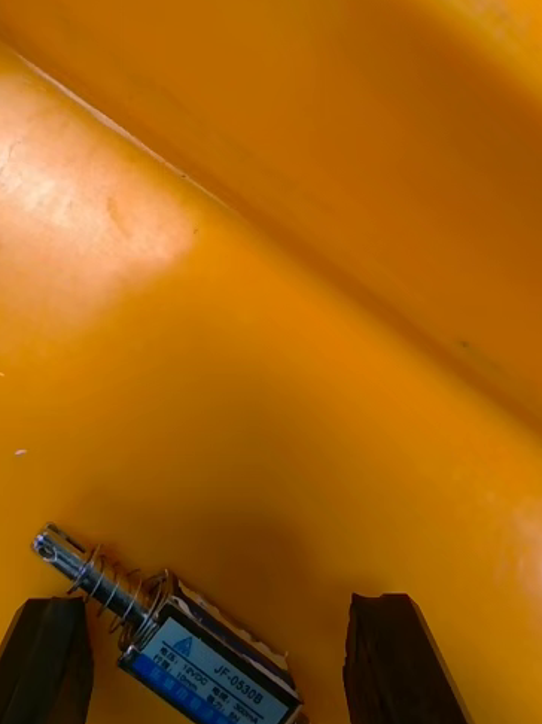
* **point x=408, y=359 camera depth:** 118 millimetres
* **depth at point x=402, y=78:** 58 millimetres
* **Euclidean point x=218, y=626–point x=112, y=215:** 77 millimetres
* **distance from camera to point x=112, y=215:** 106 millimetres
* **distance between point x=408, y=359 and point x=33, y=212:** 77 millimetres
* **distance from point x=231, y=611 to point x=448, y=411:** 57 millimetres
